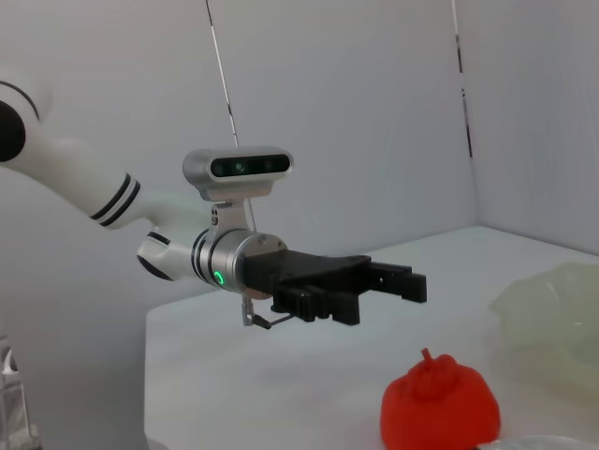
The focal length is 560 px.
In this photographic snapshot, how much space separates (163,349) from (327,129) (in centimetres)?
43.7

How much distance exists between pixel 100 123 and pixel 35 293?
0.27m

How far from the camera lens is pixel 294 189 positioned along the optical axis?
93.8cm

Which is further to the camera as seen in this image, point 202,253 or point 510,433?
point 202,253

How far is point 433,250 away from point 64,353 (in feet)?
1.98

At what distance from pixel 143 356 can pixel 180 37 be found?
0.50m

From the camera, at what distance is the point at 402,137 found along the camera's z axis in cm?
96.6

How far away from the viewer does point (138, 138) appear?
2.816 ft

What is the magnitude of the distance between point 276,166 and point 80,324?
1.799 ft

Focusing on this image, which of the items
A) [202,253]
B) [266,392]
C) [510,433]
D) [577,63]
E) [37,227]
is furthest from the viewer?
[37,227]

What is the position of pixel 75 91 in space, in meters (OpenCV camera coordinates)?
(-0.332, -0.194, 0.825)

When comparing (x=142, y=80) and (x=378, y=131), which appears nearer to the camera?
(x=142, y=80)

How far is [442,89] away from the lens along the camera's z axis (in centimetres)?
96.6

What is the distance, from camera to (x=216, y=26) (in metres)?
0.86

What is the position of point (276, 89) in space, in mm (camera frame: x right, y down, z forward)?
(-46, -216, 898)

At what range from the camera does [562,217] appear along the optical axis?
815mm

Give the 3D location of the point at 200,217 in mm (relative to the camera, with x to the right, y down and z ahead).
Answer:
(-98, -9, 528)

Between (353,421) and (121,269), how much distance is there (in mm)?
525

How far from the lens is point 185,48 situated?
85.1 cm

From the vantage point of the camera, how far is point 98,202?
50.6 centimetres

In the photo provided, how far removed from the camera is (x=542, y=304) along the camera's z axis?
552mm

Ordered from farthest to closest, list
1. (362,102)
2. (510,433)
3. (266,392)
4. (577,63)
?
(362,102) → (577,63) → (266,392) → (510,433)

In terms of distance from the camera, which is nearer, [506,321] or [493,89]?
[506,321]
